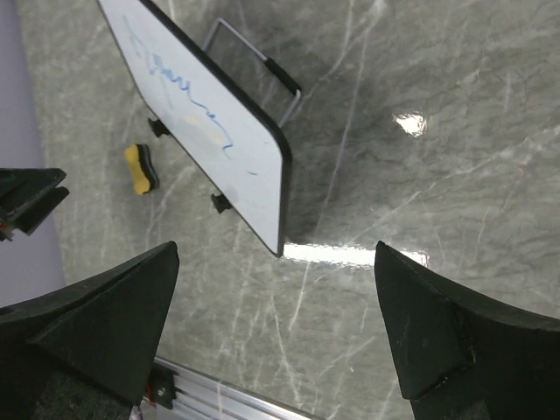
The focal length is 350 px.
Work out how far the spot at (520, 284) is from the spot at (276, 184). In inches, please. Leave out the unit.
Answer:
8.3
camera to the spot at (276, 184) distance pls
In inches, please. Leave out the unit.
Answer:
9.4
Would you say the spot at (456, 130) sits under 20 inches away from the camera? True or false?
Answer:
true
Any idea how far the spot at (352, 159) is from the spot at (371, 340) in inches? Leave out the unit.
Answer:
7.3
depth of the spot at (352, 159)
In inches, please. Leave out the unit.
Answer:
13.2
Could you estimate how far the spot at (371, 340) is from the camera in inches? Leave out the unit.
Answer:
13.9
